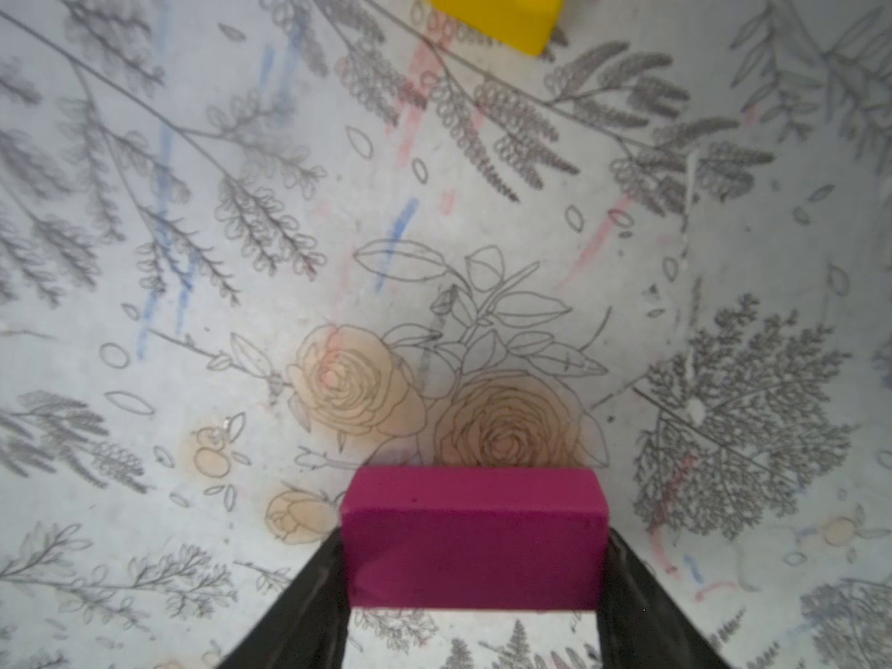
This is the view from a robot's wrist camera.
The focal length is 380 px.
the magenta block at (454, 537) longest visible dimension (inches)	2.4
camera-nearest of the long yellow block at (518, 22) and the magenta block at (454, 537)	long yellow block
